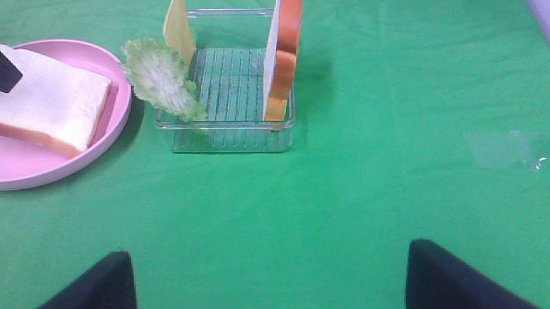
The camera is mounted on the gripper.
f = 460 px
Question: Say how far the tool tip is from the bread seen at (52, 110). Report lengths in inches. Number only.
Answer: 16.4

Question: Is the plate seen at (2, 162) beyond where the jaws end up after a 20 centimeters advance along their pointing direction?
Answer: yes

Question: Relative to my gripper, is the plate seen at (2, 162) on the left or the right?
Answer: left

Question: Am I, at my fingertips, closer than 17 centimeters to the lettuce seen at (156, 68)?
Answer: no

